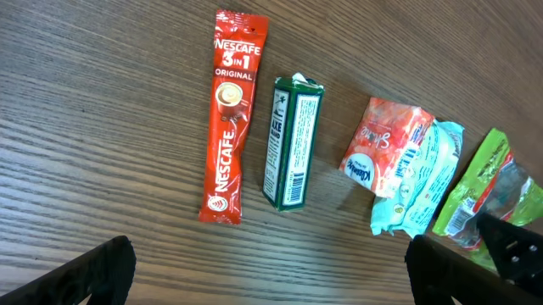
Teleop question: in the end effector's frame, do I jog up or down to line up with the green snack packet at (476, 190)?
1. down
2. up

1

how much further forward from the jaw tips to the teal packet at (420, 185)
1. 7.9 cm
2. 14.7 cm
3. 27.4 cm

2

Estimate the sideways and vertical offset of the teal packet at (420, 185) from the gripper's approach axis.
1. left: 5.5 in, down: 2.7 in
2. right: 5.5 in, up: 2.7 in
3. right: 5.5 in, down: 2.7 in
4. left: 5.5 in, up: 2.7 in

3

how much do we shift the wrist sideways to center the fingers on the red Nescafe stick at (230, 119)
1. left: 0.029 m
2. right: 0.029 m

1

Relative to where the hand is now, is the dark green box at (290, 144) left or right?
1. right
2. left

1

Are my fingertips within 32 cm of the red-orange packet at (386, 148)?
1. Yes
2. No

1

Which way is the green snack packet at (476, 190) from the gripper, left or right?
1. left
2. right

2

